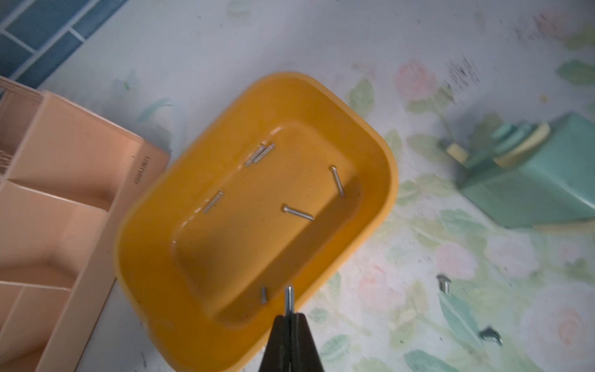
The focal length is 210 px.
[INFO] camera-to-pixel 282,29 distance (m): 0.279
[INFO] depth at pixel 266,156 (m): 0.247
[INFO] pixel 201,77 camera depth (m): 0.285
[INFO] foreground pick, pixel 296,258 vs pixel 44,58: pixel 296,258
